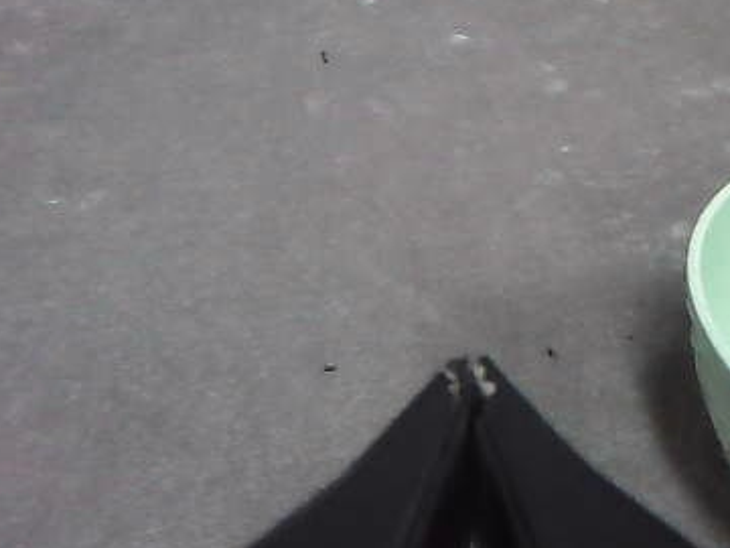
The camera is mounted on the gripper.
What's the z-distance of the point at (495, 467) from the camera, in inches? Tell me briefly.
Looking through the camera, the point at (495, 467) is about 4.1 inches away.
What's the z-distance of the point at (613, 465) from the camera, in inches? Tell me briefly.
Looking through the camera, the point at (613, 465) is about 10.5 inches away.
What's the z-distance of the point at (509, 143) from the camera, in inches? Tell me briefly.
Looking through the camera, the point at (509, 143) is about 16.5 inches away.
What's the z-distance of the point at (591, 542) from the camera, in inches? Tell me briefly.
Looking through the camera, the point at (591, 542) is about 3.2 inches away.
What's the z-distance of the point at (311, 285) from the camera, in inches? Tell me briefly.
Looking through the camera, the point at (311, 285) is about 13.7 inches away.
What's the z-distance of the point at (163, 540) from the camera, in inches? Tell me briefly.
Looking through the camera, the point at (163, 540) is about 10.5 inches away.
